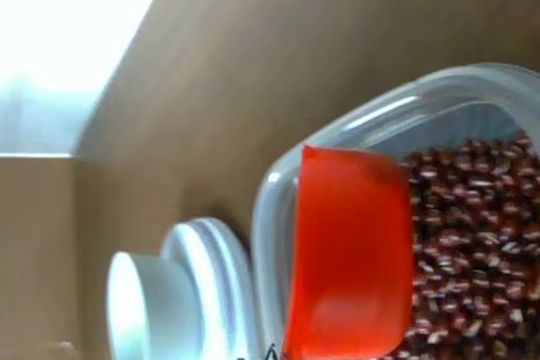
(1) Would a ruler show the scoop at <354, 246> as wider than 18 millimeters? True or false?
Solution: true
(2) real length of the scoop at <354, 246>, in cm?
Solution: In the real world, the longest dimension of the scoop at <354, 246> is about 5.0 centimeters.
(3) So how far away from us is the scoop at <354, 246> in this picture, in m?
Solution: From where the picture was taken, the scoop at <354, 246> is about 0.122 meters away.
